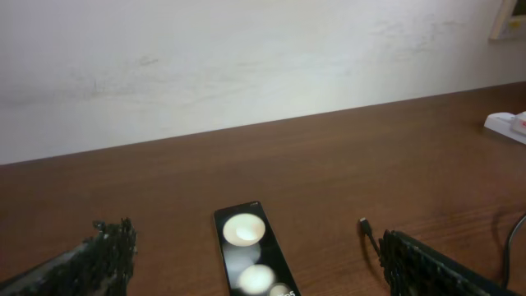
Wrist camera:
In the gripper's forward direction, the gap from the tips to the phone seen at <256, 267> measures 14.7 centimeters.
